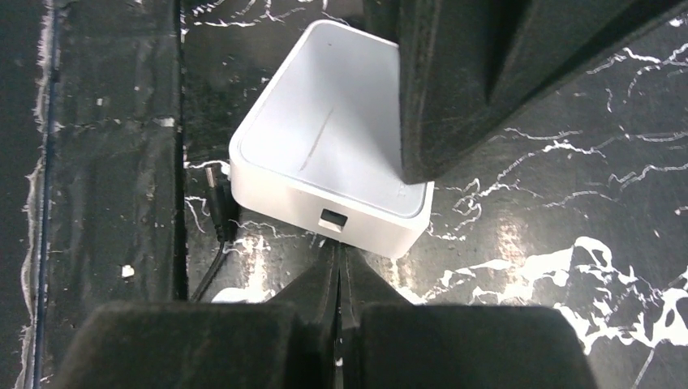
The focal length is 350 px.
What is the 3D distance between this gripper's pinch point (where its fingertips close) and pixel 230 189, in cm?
6.1

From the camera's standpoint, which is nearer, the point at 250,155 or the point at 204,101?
the point at 250,155

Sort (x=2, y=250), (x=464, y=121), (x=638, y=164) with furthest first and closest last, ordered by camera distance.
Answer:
(x=638, y=164) → (x=2, y=250) → (x=464, y=121)

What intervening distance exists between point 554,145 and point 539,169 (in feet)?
0.055

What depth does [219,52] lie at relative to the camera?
7.39 inches

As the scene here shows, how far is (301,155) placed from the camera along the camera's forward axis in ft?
0.431

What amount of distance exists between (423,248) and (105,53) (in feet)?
0.647

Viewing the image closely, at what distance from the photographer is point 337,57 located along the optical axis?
15.2cm

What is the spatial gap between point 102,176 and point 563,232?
0.781 feet

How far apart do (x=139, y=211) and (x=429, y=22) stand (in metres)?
0.164

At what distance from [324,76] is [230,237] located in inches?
3.51

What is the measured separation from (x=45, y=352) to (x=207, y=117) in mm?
134

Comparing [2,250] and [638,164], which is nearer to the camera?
[2,250]

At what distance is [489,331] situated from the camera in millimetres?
32

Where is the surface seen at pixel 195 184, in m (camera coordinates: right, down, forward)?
(-0.075, -0.007, 0.176)

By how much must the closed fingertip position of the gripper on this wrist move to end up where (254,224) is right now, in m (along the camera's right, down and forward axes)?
(-0.037, -0.004, 0.025)

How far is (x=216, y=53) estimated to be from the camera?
0.615ft

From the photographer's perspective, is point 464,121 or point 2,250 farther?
point 2,250

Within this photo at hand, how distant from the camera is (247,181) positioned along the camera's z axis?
0.134m

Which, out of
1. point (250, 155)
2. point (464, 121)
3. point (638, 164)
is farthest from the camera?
point (638, 164)

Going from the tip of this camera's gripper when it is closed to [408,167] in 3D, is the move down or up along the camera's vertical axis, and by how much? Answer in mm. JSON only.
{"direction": "up", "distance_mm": 27}

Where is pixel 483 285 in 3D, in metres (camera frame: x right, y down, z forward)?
(0.069, 0.044, 0.176)

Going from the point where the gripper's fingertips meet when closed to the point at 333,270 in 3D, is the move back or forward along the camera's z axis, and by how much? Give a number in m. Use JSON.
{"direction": "back", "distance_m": 0.047}

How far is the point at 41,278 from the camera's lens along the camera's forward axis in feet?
0.545

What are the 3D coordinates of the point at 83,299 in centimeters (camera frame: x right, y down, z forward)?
(-12.5, 4.9, 16.6)

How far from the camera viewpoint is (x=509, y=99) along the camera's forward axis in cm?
9.2

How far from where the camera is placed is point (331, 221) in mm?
136
